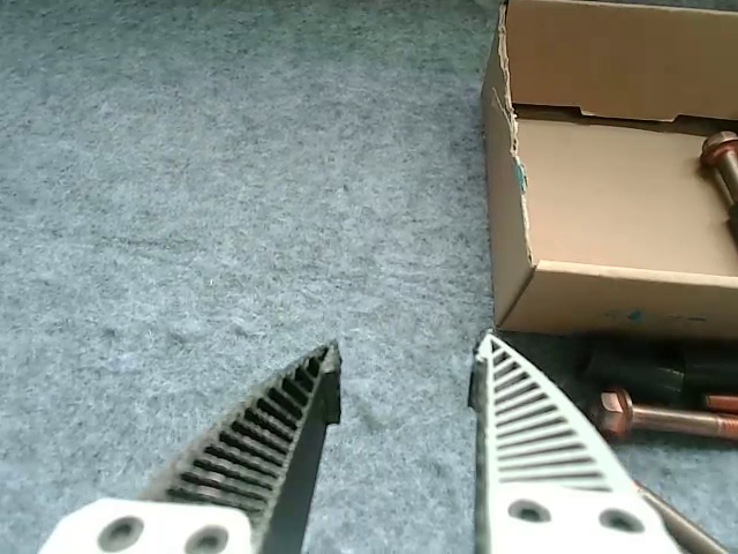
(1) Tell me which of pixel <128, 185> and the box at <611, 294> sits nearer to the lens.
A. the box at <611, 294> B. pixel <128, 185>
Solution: A.
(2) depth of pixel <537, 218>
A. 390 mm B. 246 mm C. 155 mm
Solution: B.
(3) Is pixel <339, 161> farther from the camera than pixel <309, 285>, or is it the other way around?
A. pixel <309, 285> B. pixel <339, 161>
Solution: B.
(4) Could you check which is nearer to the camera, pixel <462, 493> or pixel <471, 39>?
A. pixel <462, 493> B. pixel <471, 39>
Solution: A.
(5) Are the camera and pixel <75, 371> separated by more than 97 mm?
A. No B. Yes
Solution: B.
